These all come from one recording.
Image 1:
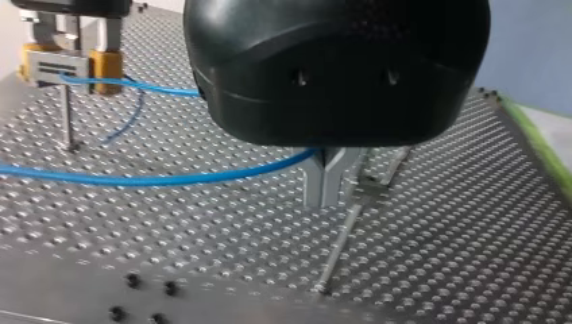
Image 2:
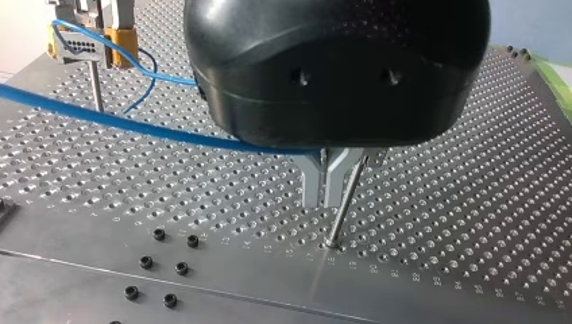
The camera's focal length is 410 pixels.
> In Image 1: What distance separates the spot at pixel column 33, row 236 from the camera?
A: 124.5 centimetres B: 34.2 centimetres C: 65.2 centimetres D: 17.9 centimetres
B
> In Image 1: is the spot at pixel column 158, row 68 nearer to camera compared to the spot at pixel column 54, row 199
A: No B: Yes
A
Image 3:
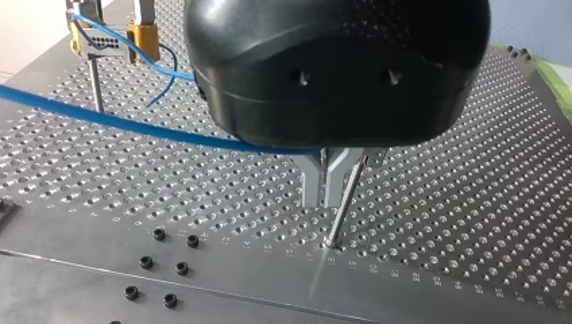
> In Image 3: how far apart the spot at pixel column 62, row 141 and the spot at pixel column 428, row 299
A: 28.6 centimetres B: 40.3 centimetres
B
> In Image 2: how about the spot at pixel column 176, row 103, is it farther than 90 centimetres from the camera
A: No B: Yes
A
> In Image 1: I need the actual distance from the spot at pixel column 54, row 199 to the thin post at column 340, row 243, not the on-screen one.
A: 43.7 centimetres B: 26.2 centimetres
B
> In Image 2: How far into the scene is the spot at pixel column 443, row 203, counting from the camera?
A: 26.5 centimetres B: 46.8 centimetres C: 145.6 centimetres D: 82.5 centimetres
B
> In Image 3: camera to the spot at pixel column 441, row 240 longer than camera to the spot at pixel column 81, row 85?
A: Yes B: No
B
